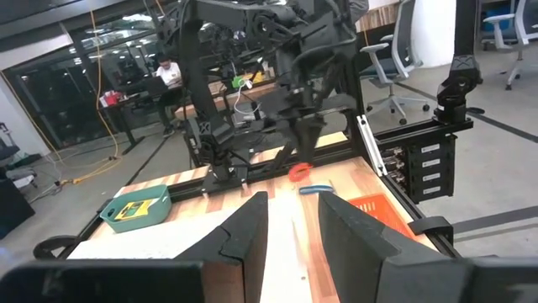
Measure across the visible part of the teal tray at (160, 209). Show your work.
True size ≈ 16.3 cm
Opposite edges: (102, 218), (170, 201)
Apparent size = √((170 − 102)² + (218 − 201)²) = 70 px
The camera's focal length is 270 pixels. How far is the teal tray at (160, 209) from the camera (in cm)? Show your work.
Distance = focal length × true size ÷ apparent size = 270 × 16.3 ÷ 70 = 62.9 cm
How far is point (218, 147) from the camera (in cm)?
66.6
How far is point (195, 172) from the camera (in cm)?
86.2
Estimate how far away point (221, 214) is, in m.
0.380
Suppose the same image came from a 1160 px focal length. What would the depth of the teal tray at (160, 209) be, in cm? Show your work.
Distance = focal length × true size ÷ apparent size = 1160 × 16.3 ÷ 70 = 270.1 cm
